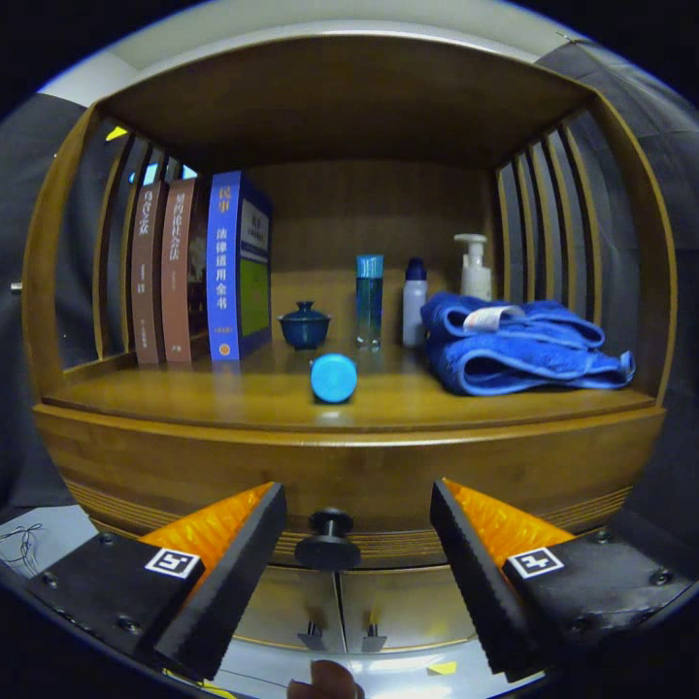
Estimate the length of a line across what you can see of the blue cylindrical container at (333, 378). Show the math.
Real span ~ 3.3 cm
Edge pixels: (310, 378), (357, 378)
Span in pixels = 357 - 310 = 47 px
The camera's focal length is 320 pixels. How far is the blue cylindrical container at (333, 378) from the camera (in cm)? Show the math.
Depth = focal length * real span / span in pixels = 320 * 3.3 / 47 = 22.5 cm
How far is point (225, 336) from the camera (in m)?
0.36
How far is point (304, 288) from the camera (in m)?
0.50
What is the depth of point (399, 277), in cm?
49.6
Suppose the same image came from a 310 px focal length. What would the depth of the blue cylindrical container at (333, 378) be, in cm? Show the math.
Depth = focal length * real span / span in pixels = 310 * 3.3 / 47 = 21.8 cm
